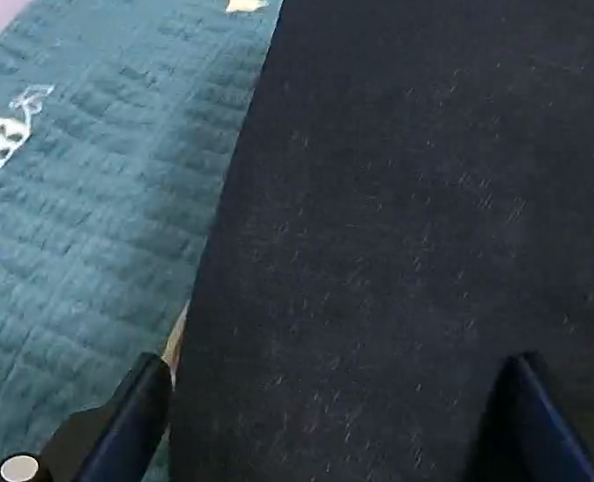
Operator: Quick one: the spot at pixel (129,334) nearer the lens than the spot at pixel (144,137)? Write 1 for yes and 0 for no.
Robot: 1
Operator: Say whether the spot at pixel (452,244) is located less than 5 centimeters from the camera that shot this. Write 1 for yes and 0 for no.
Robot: 0
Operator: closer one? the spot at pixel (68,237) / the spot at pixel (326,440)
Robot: spot at pixel (326,440)
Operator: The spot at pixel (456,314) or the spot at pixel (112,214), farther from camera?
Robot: spot at pixel (112,214)
